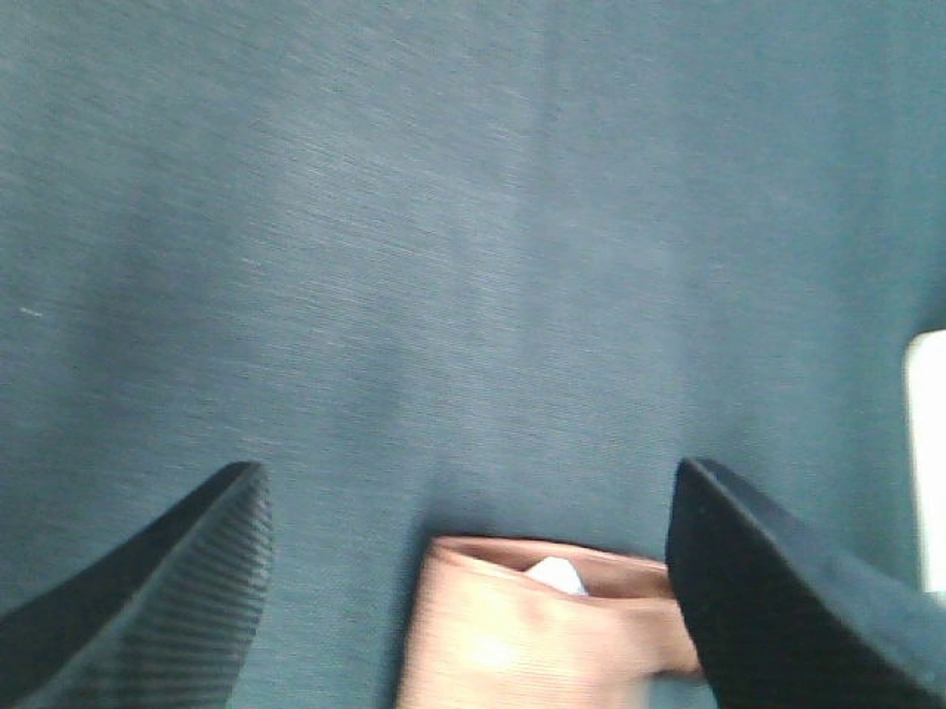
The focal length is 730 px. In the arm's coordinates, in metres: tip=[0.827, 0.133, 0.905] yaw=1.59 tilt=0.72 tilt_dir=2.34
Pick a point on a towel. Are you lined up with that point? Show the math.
Towel: pixel (557, 575)
Spot straight below the gripper: (202, 448)
Error right in the image ≈ 0.144 m
Error up in the image ≈ -0.056 m
Image right, in the arm's axes = (cos(yaw), sin(yaw)) = (cos(1.59), sin(1.59)) = (-0.019, 1.000)
Image up, in the arm's axes = (-sin(yaw), cos(yaw)) = (-1.000, -0.019)
Move = error right · image right + error up · image up = 0.144 · (-0.019, 1.000) + (-0.056) · (-1.000, -0.019) = (0.053, 0.145) m
New position = tip + move = (0.827, 0.133) + (0.053, 0.145) = (0.880, 0.278) m
Distance to move = √(0.053² + 0.145²) = 0.154 m
Lined up (within 0.02 m)? 0.154 ≥ 0.02, so no
